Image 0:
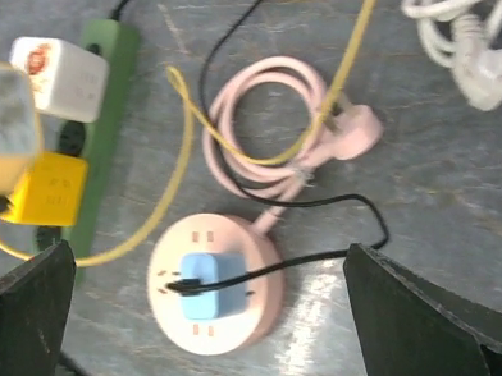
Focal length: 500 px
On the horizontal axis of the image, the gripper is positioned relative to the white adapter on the right.
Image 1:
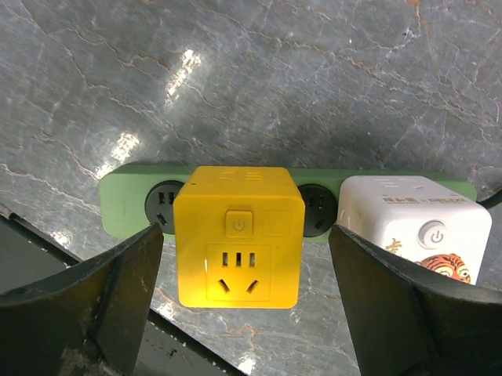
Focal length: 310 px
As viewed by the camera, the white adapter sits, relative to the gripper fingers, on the right.
